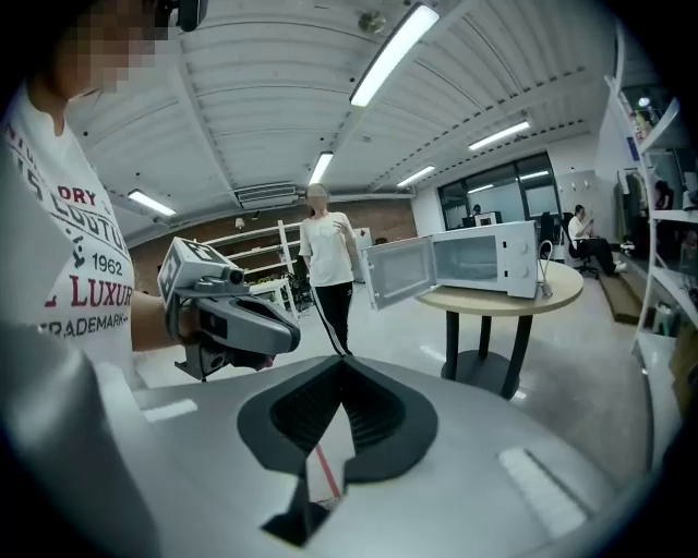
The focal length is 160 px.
- How far does the camera sit from the spot at x=371, y=324 (m)?
- Looks like 2.37 metres.
- Quick one: depth of the spot at x=371, y=353 (m)?
- Depth: 1.67 metres.
- Give a pixel on the white microwave, and its distance along the optical axis in m. If something is missing from the image, reply "missing".
- x=484, y=259, 0.56 metres
